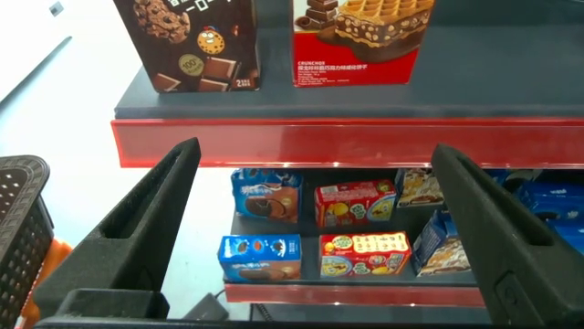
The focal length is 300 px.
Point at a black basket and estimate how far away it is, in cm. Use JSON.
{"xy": [18, 228], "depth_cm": 23.9}
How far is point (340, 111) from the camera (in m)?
0.227
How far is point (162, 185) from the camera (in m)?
0.097
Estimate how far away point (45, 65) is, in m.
2.060
